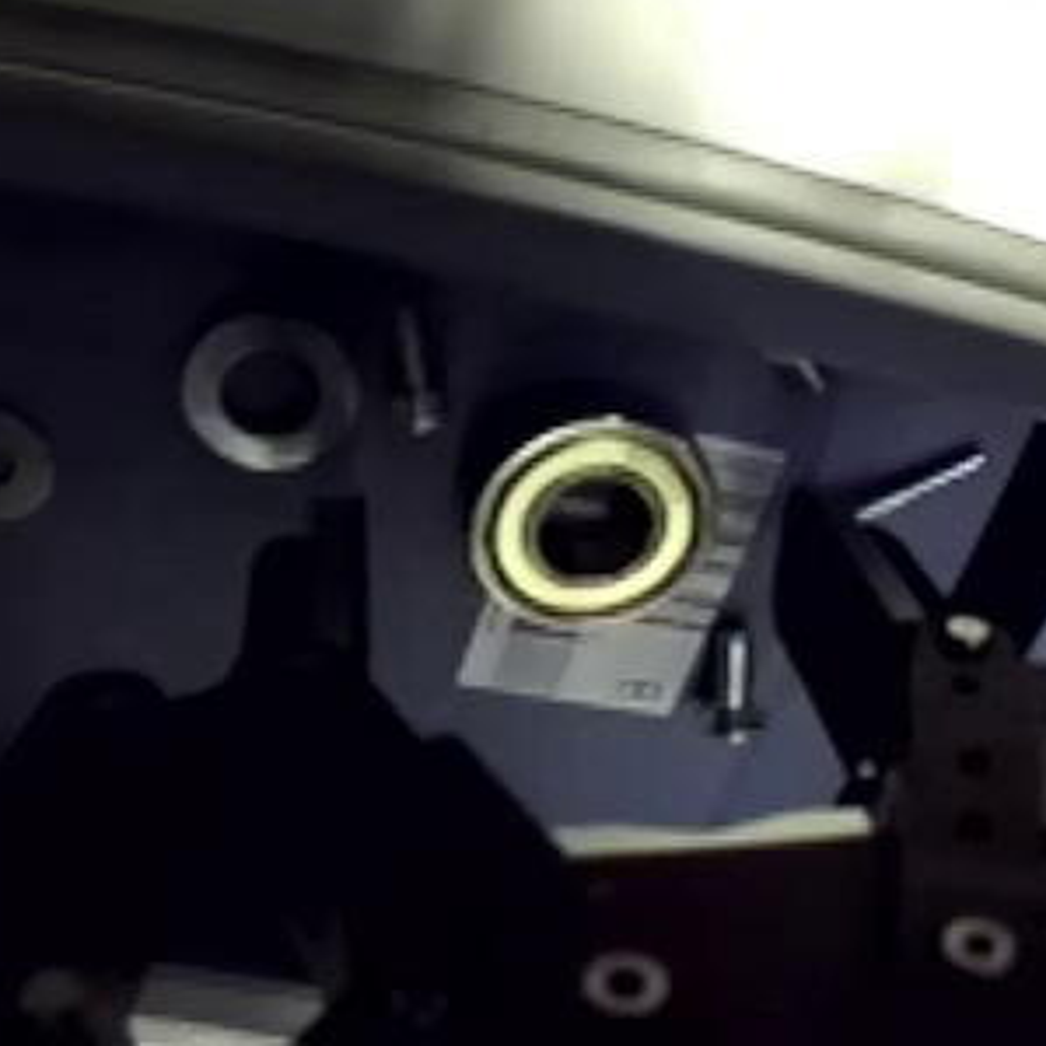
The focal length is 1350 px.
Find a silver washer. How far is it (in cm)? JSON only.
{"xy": [257, 334], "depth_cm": 17.4}
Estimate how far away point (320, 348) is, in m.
0.174
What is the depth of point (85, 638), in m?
0.200
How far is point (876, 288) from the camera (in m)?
0.182
